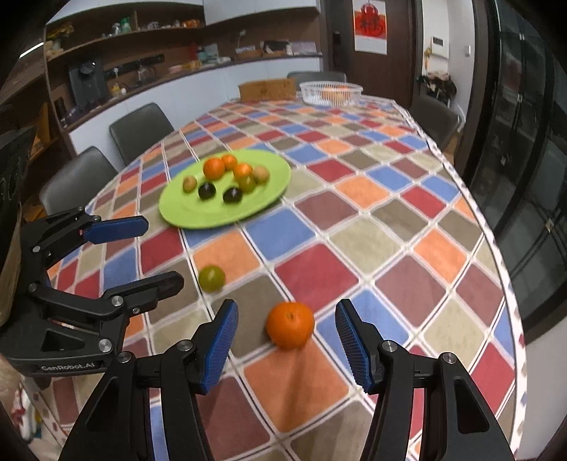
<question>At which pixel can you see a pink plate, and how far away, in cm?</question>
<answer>no pink plate visible</answer>
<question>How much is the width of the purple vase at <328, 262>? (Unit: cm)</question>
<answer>no purple vase in view</answer>
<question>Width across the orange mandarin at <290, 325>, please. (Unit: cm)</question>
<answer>4.1 cm</answer>
